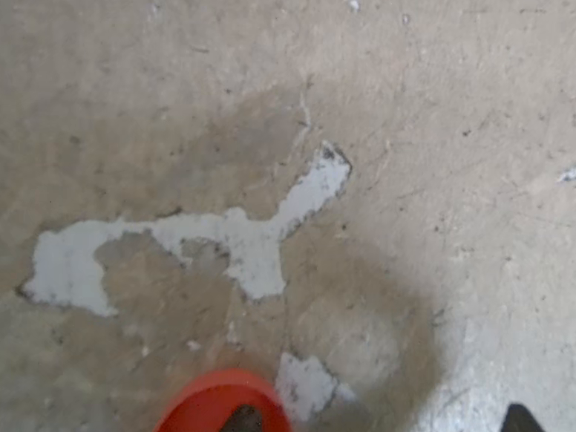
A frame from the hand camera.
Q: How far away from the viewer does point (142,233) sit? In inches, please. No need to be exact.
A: About 4 in from the camera.
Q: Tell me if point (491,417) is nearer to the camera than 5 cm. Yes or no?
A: no
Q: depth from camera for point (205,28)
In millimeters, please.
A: Roughly 102 mm from the viewpoint.
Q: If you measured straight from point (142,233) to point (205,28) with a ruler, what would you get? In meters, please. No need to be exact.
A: ~0.04 m
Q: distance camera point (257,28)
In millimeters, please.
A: 103 mm from the camera.
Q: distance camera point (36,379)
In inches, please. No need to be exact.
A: It's 4 in away.
